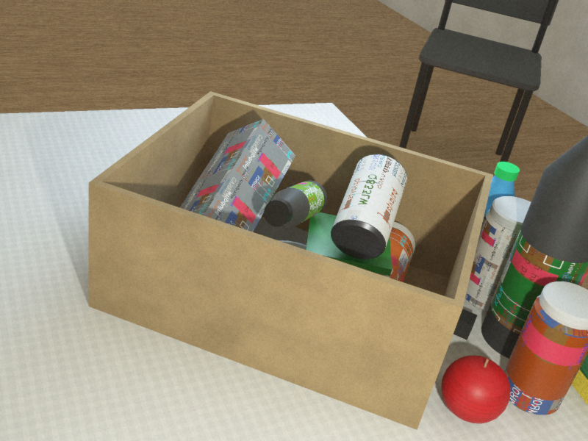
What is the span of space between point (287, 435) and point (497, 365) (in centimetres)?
23.9

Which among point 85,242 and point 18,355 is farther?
point 85,242

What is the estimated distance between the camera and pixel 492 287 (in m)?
0.913

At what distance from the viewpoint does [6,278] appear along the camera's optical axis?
0.846 meters

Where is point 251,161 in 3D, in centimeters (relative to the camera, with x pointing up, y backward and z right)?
(7.3, -86.1, -5.2)

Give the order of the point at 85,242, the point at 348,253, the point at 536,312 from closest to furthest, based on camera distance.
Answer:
the point at 536,312 → the point at 348,253 → the point at 85,242

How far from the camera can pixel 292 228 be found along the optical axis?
99.7 centimetres

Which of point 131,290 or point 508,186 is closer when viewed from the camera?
point 131,290

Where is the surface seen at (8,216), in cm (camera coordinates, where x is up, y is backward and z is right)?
(0.5, -94.9, -38.6)

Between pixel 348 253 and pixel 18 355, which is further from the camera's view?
pixel 348 253

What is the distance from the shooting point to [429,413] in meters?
0.770

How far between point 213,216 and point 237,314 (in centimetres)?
12.1

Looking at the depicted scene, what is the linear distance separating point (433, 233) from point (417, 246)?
1.27 inches

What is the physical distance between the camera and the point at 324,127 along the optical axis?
0.941 meters

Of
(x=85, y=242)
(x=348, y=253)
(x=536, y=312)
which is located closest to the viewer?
(x=536, y=312)

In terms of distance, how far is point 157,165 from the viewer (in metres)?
0.866

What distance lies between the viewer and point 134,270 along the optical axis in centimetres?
77.4

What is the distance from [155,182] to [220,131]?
159mm

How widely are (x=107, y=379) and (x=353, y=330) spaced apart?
26.3 cm

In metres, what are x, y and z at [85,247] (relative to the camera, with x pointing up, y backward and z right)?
(-0.035, -0.920, -0.273)

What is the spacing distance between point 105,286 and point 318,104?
0.752 metres

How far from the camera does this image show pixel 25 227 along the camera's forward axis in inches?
36.81

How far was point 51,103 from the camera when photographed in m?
2.771
